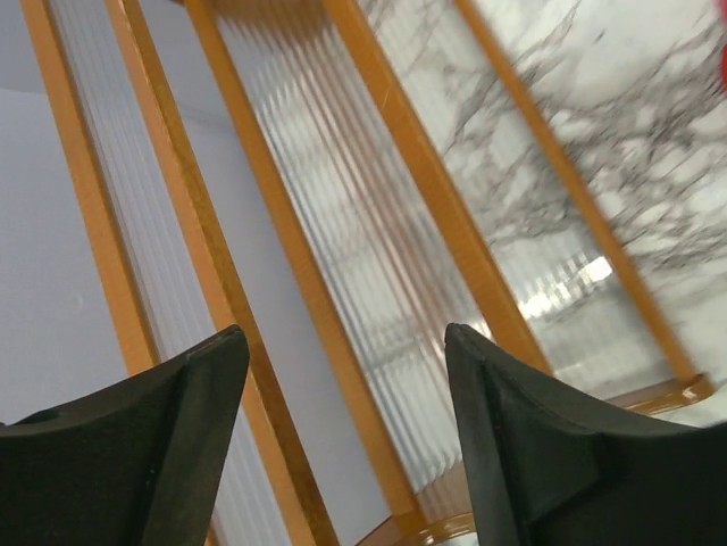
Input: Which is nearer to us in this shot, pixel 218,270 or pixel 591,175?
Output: I'd say pixel 218,270.
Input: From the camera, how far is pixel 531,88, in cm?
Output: The camera is 37.4 centimetres from pixel 531,88.
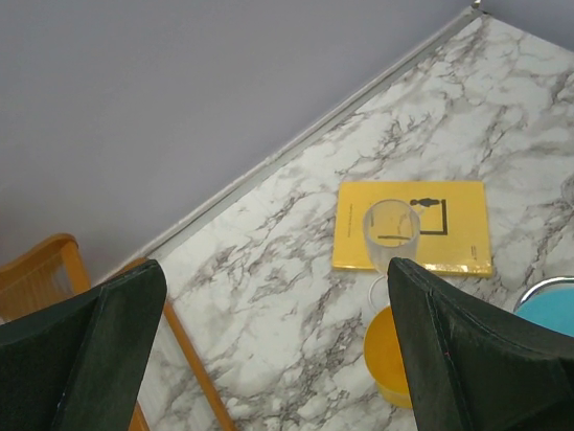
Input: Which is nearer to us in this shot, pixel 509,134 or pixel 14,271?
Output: I'd say pixel 14,271.
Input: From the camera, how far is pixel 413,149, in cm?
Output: The camera is 68.0 centimetres from pixel 413,149.
